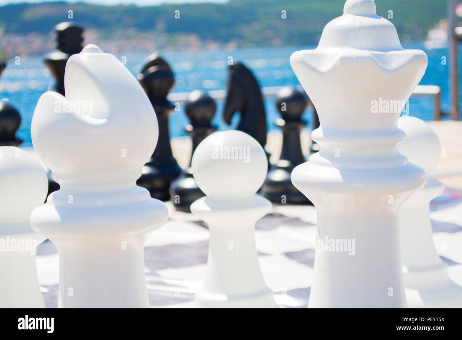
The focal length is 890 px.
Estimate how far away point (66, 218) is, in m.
1.390
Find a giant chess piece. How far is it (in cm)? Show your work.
Position in the image: (98, 181)
Edges: (93, 44), (102, 306)
Size in the image = sqrt((102 - 93)**2 + (306 - 44)**2) = 262 px
Physical size ~ 40.9 cm
Distance from the camera = focal length * physical size / size in the image = 890 * 40.9 / 262 = 138.9 cm
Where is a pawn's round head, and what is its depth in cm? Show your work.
Position in the image: (229, 165)
Edges: (192, 164), (267, 167)
Size in the image = sqrt((267 - 192)**2 + (167 - 164)**2) = 75 px
Physical size ~ 13.6 cm
Distance from the camera = focal length * physical size / size in the image = 890 * 13.6 / 75 = 161.4 cm
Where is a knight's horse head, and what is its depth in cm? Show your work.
Position in the image: (246, 102)
Edges: (235, 64), (261, 145)
Size in the image = sqrt((261 - 235)**2 + (145 - 64)**2) = 85 px
Physical size ~ 23.6 cm
Distance from the camera = focal length * physical size / size in the image = 890 * 23.6 / 85 = 247.1 cm
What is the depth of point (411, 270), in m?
1.630
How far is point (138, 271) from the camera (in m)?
1.435
